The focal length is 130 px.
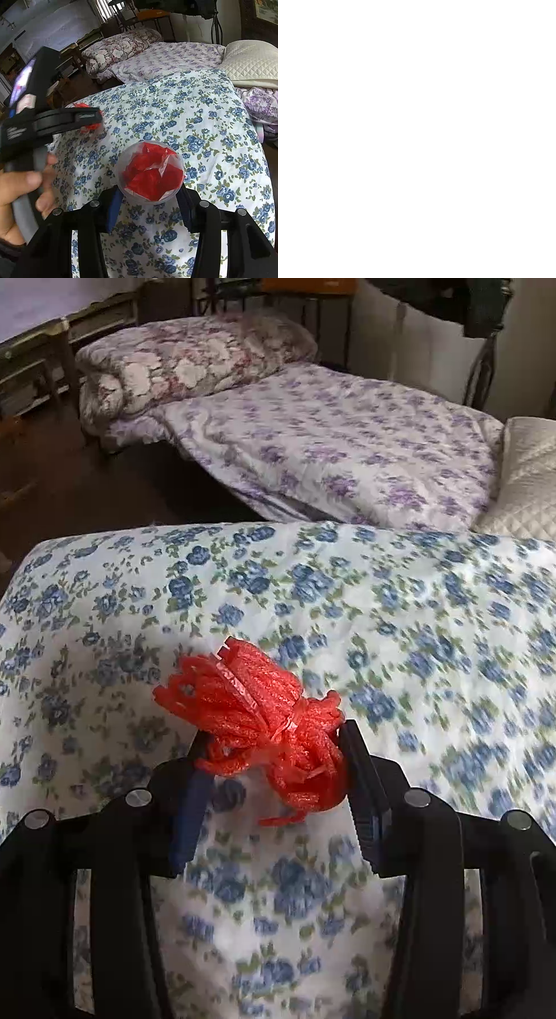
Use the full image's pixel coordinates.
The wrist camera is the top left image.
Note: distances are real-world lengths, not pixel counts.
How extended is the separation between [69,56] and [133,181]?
6.575 feet

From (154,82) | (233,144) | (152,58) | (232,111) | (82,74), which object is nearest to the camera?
(233,144)

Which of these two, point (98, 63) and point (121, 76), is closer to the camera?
point (121, 76)

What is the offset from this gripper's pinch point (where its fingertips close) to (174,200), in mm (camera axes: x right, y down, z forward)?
(28, 26, 6)

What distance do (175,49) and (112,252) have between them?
124.7 cm

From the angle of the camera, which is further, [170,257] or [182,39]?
[182,39]

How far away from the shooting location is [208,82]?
0.756ft

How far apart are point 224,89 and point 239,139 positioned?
11.6 cm

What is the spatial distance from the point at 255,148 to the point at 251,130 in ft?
0.101

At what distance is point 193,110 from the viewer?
20.2cm

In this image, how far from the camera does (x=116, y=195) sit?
0.091 m

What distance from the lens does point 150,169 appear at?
10.6 centimetres

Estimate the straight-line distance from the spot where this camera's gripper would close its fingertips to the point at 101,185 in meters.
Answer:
0.088

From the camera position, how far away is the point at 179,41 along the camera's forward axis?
49.57 inches

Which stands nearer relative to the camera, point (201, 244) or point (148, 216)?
point (201, 244)

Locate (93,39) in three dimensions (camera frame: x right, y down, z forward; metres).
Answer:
(-1.149, -2.414, 2.383)

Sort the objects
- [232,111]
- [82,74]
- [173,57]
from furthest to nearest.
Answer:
[82,74] > [173,57] > [232,111]

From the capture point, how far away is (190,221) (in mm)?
61

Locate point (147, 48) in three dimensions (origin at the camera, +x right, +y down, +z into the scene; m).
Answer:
(0.068, -0.934, 1.130)

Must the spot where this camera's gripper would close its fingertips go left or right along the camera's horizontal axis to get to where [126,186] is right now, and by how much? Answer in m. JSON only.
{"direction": "left", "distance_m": 0.022}

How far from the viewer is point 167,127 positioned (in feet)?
0.652

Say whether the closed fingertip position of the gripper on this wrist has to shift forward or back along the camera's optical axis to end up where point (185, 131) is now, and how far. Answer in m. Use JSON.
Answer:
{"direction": "forward", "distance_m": 0.055}

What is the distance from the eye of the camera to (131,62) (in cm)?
94.4

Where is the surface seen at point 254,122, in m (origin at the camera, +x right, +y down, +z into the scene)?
(0.375, -0.060, 0.305)

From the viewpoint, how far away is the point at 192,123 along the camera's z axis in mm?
186

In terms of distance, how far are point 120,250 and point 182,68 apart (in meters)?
0.706

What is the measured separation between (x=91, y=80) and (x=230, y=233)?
2211mm
